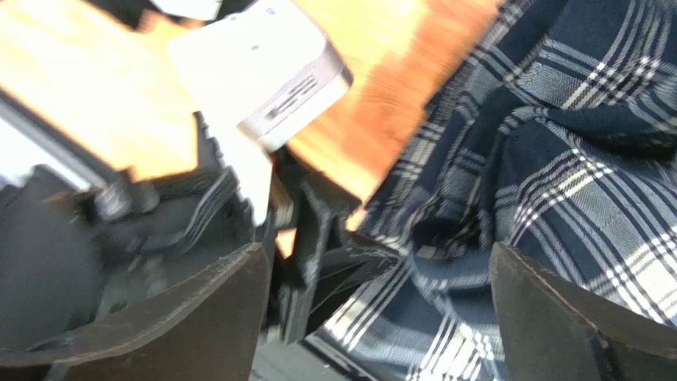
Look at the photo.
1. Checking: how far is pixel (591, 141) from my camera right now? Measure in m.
0.265 meters
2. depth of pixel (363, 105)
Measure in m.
0.336 meters
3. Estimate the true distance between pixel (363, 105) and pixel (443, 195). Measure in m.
0.085 meters
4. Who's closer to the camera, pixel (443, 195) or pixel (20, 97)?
Pixel (443, 195)
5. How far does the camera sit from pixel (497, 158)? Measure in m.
0.297 meters
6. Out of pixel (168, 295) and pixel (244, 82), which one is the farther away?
Pixel (244, 82)
